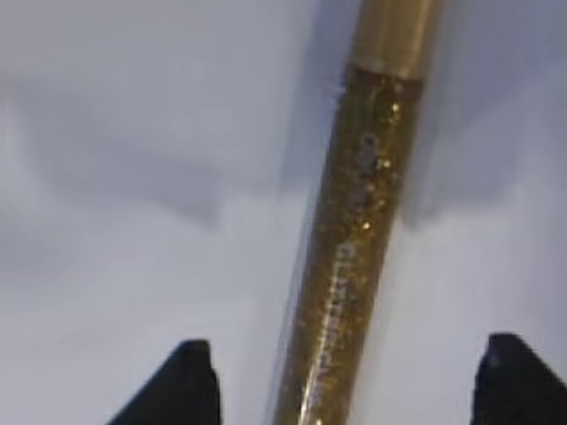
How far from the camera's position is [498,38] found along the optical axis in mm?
147

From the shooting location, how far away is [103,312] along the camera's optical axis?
0.18m

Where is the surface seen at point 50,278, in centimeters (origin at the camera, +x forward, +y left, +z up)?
(17.4, 4.5, -1.3)

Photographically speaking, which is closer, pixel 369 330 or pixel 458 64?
pixel 458 64

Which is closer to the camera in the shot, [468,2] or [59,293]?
[468,2]

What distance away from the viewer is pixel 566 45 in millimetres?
147

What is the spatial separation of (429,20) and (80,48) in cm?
6.2

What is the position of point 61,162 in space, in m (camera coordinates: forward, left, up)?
(0.165, 0.041, 0.009)

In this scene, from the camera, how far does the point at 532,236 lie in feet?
0.52

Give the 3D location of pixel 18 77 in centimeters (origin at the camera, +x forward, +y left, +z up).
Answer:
(16.0, 4.7, 2.4)

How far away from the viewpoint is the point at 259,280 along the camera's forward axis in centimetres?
16.9

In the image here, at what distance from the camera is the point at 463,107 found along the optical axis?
0.15m

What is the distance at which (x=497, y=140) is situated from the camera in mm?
154

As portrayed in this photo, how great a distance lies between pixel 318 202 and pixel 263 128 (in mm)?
17

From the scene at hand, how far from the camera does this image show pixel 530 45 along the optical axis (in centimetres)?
14.7

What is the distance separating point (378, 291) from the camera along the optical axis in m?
0.17

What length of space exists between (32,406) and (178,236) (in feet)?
0.16

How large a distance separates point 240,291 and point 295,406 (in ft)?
0.08

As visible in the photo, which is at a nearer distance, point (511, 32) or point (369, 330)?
point (511, 32)

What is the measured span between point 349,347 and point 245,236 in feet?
0.09
